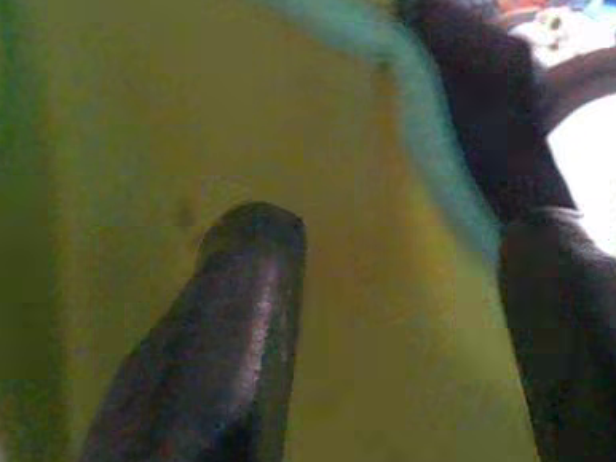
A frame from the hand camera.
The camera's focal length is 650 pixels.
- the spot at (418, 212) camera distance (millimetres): 125
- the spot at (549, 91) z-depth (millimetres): 115
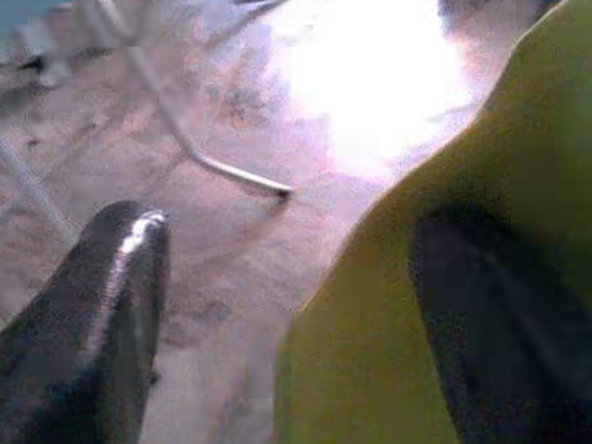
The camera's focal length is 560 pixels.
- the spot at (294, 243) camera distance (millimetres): 1138
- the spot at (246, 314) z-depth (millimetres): 1023
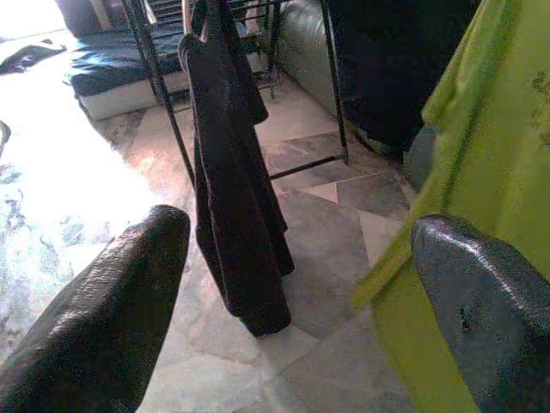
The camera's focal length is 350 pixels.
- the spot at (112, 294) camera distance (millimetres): 61
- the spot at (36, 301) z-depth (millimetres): 945
